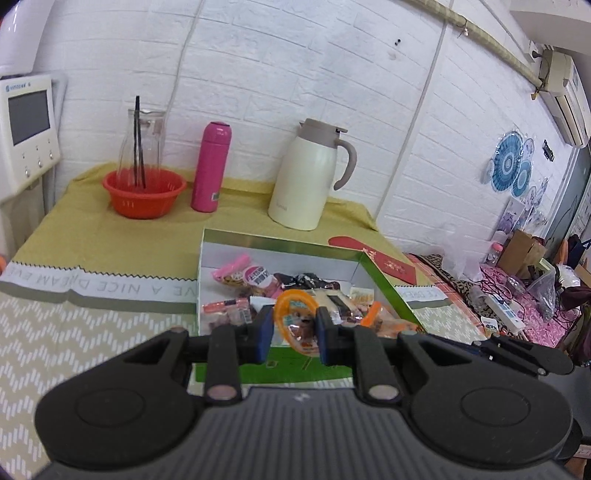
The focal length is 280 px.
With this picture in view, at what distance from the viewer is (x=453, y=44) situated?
62.2 cm

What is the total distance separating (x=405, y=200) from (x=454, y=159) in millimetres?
263

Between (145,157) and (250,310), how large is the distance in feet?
1.21

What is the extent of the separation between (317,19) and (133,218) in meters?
0.61

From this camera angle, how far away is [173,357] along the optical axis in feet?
0.24

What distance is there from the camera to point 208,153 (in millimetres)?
523

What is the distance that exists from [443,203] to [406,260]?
17.33 inches

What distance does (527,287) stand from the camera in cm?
106.7

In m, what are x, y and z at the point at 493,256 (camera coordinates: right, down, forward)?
(1.057, 0.060, 1.281)

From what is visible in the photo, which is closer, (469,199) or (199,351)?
(199,351)

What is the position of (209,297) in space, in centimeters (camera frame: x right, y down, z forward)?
(-12.8, 7.0, 35.3)

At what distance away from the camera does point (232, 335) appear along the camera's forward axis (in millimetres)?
90

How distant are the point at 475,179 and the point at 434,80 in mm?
489

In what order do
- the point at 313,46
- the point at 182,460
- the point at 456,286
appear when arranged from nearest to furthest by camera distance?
the point at 182,460
the point at 313,46
the point at 456,286

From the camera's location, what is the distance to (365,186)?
805mm

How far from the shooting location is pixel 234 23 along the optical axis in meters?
0.45

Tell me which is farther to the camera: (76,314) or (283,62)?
(283,62)

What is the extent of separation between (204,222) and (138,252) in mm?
175

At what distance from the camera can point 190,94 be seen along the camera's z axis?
0.51 metres

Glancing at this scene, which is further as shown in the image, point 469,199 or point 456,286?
point 469,199

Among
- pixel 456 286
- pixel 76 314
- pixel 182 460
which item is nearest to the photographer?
pixel 182 460

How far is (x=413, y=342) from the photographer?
86 mm

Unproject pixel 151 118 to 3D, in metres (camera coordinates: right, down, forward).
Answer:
(-0.274, -0.228, 0.400)
